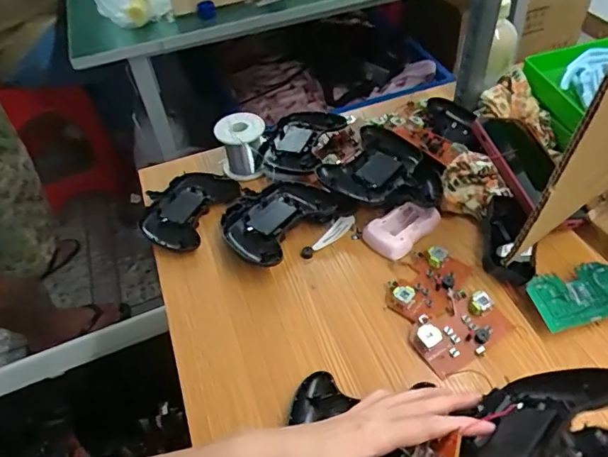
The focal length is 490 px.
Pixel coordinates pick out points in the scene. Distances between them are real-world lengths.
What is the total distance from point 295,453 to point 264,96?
46.70 inches

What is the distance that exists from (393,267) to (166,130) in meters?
0.892

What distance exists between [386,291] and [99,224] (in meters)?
1.301

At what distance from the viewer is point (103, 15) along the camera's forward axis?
3.398ft

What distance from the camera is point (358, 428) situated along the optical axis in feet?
1.078

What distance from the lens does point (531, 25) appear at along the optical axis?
1652 millimetres

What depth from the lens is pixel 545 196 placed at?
38.6 cm

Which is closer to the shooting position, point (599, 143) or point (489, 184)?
point (599, 143)

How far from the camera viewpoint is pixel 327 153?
0.639 m

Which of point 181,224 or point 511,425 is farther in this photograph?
point 181,224

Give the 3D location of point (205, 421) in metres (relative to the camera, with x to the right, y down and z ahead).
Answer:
(-0.089, 0.175, 0.443)

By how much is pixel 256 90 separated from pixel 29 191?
69.8cm

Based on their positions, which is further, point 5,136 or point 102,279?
point 102,279

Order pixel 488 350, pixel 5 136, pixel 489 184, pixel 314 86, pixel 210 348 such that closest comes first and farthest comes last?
pixel 488 350 < pixel 210 348 < pixel 489 184 < pixel 5 136 < pixel 314 86

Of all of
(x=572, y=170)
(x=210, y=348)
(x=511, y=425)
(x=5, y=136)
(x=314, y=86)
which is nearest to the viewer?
(x=511, y=425)

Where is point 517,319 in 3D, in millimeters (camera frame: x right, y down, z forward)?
(204, 87, 464)

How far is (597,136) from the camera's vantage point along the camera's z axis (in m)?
0.362

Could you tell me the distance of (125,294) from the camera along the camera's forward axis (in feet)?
4.739

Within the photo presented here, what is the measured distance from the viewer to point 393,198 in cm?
54.9

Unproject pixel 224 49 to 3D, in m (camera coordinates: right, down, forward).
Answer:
(-0.232, -0.522, 1.421)

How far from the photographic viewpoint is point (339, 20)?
4.894 ft

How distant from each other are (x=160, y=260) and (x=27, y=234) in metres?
0.486
